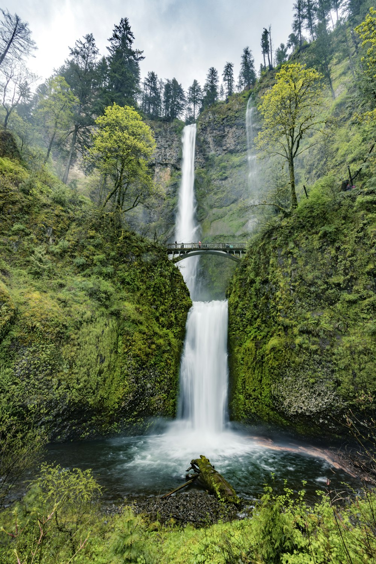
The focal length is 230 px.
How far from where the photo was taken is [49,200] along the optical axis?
1277cm

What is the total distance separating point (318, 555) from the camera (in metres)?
2.89

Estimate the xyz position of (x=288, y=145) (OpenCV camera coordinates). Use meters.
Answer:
(6.22, -8.46, 14.09)

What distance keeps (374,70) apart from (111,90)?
2119 cm

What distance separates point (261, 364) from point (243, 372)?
4.38 feet

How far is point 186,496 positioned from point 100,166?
60.6 feet

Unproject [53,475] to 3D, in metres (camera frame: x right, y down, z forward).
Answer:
(-3.67, 5.27, 6.22)

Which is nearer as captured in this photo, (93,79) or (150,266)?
(150,266)

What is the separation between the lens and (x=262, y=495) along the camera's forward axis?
5.57m

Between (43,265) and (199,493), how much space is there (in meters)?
10.4

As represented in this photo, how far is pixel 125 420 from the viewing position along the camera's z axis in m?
9.80

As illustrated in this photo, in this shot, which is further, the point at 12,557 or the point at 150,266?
the point at 150,266

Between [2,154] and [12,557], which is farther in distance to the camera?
[2,154]

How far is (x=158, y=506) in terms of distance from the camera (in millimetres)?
5711

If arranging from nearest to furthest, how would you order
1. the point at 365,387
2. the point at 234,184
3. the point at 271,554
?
the point at 271,554
the point at 365,387
the point at 234,184

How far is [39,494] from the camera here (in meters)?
4.86

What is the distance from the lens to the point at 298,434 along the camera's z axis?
9281 millimetres

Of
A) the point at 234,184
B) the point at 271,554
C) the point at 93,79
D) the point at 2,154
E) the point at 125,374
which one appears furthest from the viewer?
the point at 234,184

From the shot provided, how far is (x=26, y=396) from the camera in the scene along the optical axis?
761 cm

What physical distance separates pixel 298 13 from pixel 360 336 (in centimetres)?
5920

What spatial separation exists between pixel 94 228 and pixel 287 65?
49.3 feet

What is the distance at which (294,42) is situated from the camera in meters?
39.8

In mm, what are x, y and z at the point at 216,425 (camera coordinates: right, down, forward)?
(1432, 7323, 11648)
